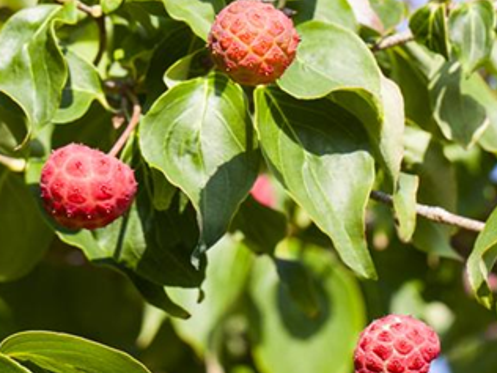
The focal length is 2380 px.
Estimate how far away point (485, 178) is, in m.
0.756
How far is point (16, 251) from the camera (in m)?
0.654
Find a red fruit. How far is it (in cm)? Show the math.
Location: (85, 188)
Edges: (41, 180), (134, 194)
Span in the image = sqrt((134 - 41)**2 + (194 - 180)**2) = 94 px
Physical span ~ 2.2 cm
Distance from the camera = focal length * physical span / span in the image = 2380 * 2.2 / 94 = 55.7 cm
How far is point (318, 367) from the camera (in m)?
0.766
